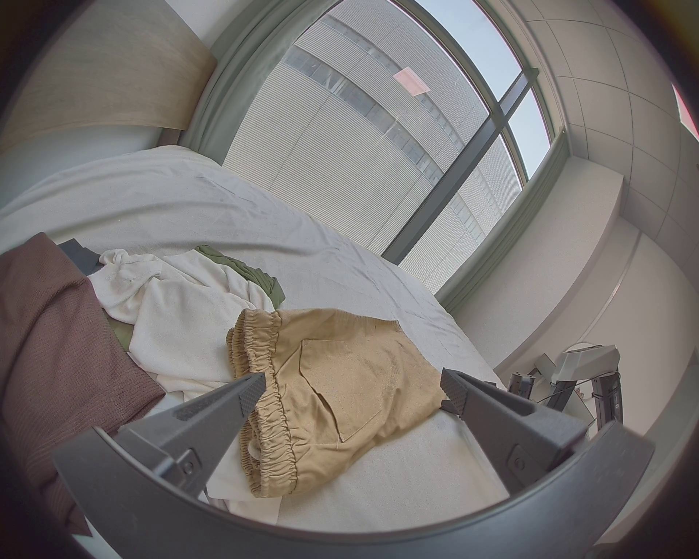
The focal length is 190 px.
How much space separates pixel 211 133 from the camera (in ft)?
2.13

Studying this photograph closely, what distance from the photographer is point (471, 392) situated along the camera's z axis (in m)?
0.06

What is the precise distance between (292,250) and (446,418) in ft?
1.90

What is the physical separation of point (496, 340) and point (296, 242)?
201.5cm

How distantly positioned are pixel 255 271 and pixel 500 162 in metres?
2.08

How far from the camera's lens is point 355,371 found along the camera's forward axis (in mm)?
265

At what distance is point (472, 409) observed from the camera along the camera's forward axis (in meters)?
0.06

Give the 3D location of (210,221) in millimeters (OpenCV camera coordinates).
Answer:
(-323, -135, 367)

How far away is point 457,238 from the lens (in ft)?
5.08

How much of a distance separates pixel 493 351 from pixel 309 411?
6.834ft

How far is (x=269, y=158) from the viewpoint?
3.013 ft

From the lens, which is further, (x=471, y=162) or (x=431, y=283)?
(x=431, y=283)

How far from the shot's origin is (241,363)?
13.0 centimetres

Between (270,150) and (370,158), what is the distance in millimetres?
620

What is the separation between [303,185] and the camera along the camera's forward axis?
1.07 m

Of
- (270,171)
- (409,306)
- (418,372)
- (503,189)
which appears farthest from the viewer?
(503,189)

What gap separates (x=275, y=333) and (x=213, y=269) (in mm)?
183

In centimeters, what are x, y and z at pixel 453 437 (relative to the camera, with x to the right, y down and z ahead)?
(22.2, 33.7, 29.2)

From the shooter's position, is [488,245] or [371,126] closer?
[371,126]

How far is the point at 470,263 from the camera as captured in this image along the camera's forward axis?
62.89 inches

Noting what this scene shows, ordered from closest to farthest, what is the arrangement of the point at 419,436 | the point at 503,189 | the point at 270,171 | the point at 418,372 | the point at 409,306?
the point at 419,436 < the point at 418,372 < the point at 409,306 < the point at 270,171 < the point at 503,189

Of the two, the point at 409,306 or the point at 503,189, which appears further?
the point at 503,189

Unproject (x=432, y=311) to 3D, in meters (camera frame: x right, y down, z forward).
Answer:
(0.468, 0.182, 1.001)
